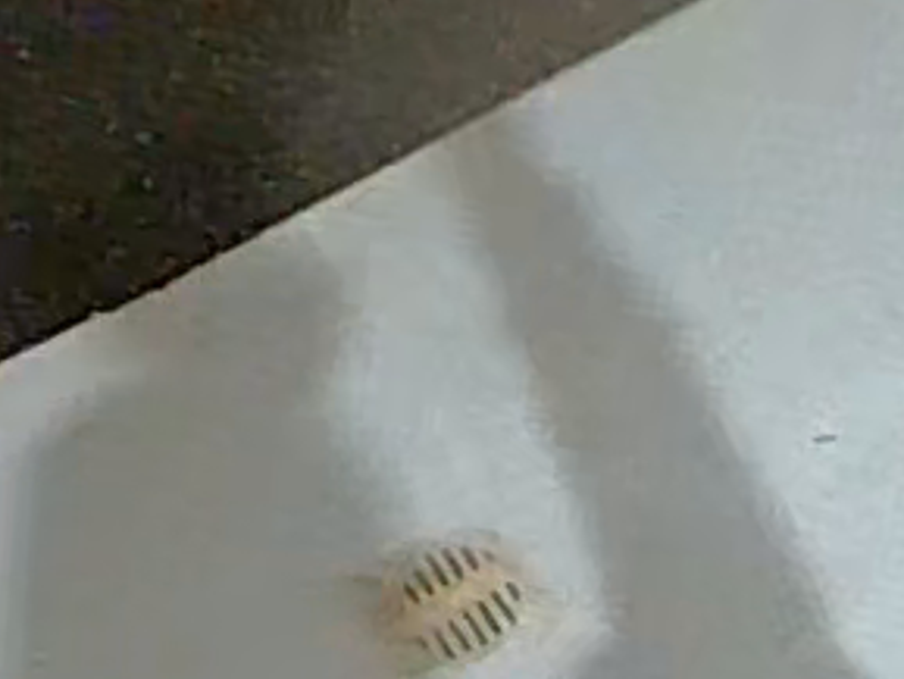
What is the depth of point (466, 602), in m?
1.05
